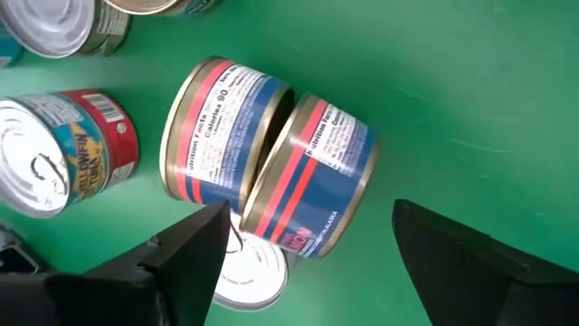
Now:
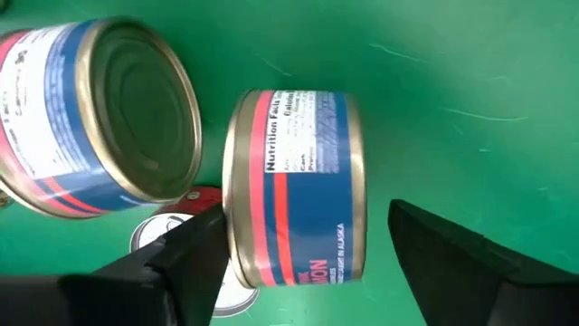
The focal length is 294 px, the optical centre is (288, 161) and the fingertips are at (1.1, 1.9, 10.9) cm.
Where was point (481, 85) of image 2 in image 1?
[481, 122]
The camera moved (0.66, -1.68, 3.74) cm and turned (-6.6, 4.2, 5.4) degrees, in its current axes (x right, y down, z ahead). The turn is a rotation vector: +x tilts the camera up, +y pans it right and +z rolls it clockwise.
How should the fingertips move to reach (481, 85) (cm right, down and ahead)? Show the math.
In image 1: (481, 122)
Lens distortion: small
With the camera's turn undone = (481, 122) rotated by (6.6, -4.2, -5.4) degrees = (450, 73)
Parallax in x = 450 - 481 = -31 px
Pixels from centre = 450 - 288 = 162 px
Depth = (focal length * move right - pixels from centre * move ahead) / parallax = (294 * 0.66 - 162 * 3.74) / (-31) = (194.04 - 605.88) / (-31) = -411.84 / (-31) = 13.3 cm
Right of the camera: about 8.9 cm
Down from the camera: about -3.5 cm
Offset = (right, down, depth) - fingertips = (8.9, -3.5, 13.3) - (1.1, 1.9, 10.9) = (7.8, -5.4, 2.4) cm
Between the fingers? no
